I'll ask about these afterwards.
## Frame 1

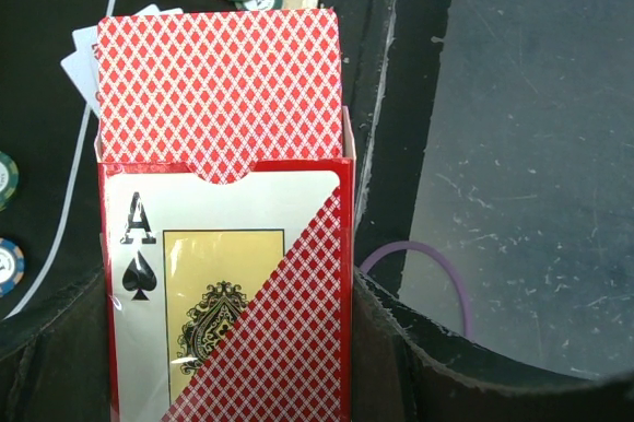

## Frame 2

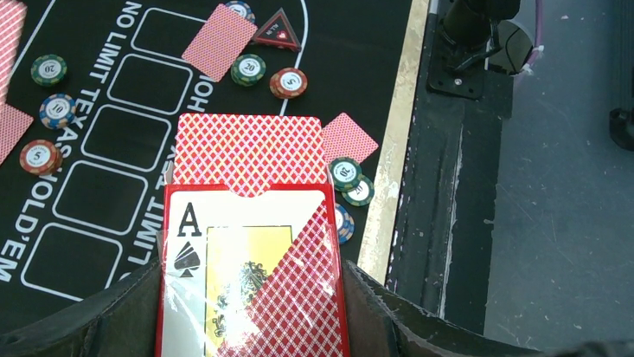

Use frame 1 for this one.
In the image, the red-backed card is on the left.
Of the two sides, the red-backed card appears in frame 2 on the left.
